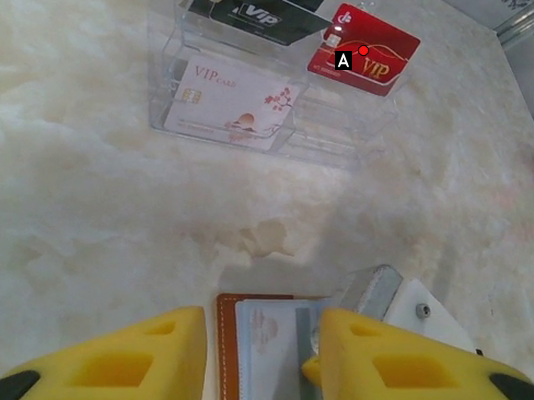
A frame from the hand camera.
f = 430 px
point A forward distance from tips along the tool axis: 11 inches
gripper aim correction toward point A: 3 inches right / 0 inches up
